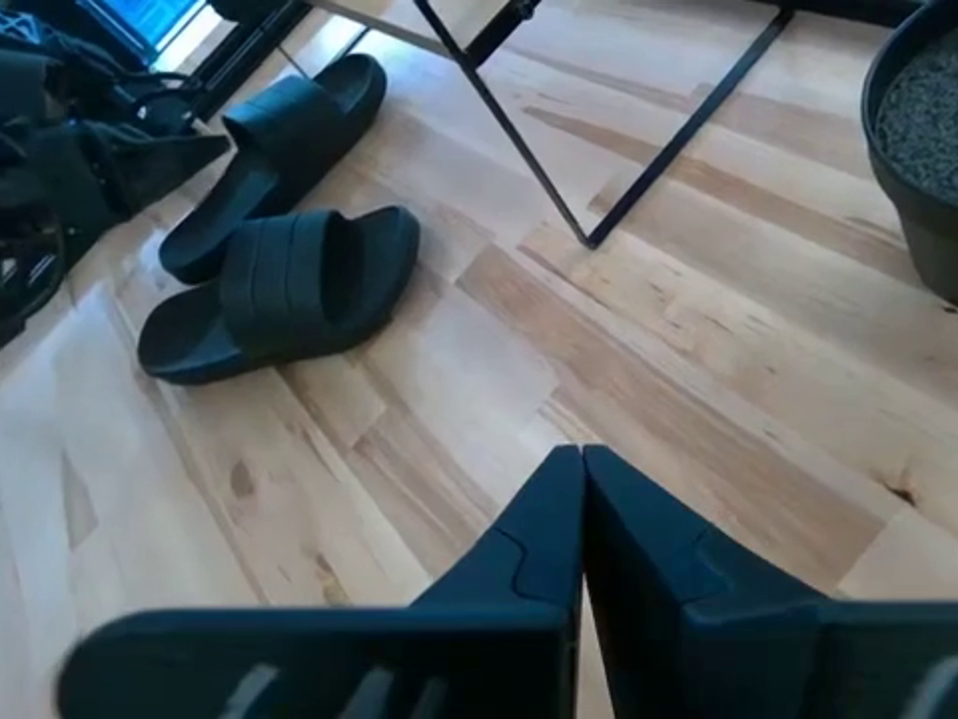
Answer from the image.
Find the depth of the black slide at (298, 302). No need to be exact.
That's 428 millimetres.
Does the black slide at (298, 302) measure less than 180 millimetres from side to side? (Y/N)
Y
